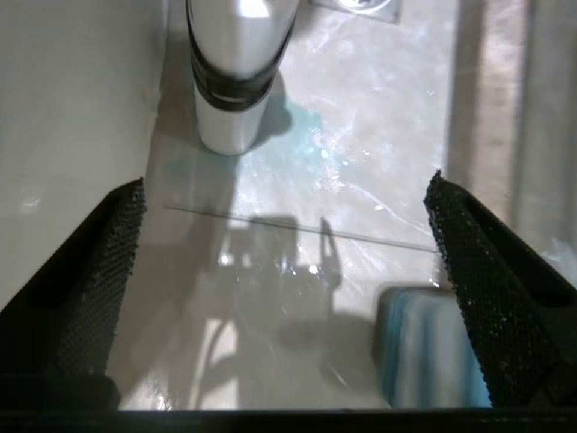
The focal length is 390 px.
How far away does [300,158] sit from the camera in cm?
39.4

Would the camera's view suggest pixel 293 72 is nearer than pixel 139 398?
No

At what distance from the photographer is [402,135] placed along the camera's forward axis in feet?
1.375

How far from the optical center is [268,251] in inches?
14.73

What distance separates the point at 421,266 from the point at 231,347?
207 millimetres

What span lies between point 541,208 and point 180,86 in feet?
1.216

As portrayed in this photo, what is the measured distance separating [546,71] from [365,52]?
0.184 meters

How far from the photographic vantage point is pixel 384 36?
433 millimetres

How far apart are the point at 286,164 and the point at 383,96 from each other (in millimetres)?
133

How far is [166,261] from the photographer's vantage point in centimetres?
35.6

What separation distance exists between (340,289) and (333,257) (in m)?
0.032

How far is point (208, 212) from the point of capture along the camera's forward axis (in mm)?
369

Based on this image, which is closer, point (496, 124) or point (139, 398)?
point (139, 398)

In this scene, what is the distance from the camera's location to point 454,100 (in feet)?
1.428

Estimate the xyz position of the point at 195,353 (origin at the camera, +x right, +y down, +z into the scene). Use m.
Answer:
(-0.086, 0.126, 0.348)

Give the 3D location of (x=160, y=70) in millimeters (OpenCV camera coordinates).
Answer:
(-131, -149, 383)

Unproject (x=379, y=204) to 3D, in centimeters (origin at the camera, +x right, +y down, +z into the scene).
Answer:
(9.2, -1.2, 40.2)

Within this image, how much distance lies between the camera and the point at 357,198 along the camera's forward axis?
1.308 ft

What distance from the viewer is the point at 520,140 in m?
0.405

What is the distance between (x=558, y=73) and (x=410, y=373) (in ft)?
1.085
